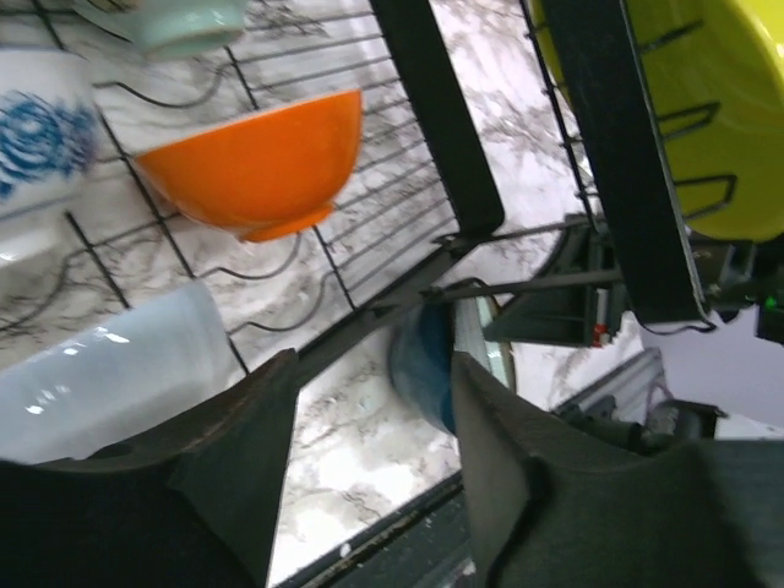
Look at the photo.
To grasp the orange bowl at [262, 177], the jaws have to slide left.
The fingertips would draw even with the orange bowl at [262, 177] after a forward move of 94 mm.
